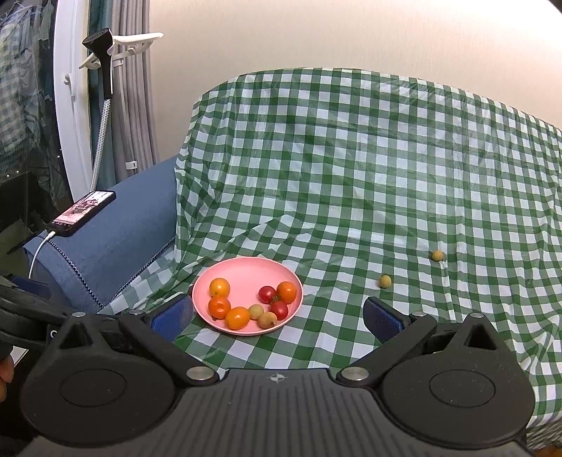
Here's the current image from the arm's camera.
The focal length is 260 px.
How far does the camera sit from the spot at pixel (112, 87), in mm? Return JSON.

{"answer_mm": 669}

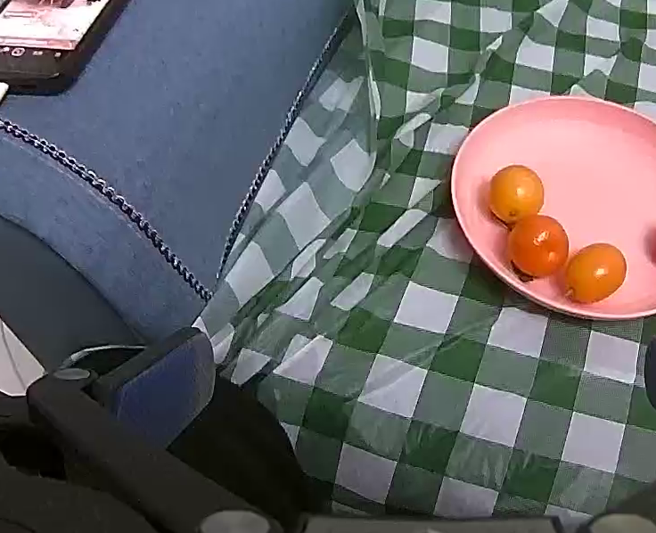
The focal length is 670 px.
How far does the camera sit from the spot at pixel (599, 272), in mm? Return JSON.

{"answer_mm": 382}

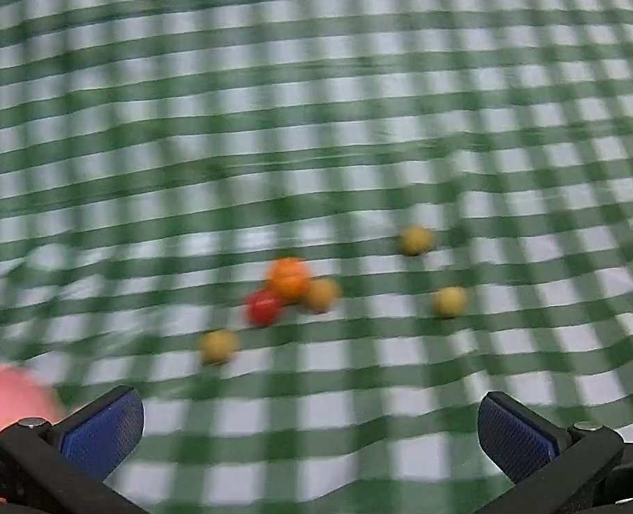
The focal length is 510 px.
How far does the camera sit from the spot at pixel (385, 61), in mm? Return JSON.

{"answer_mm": 590}

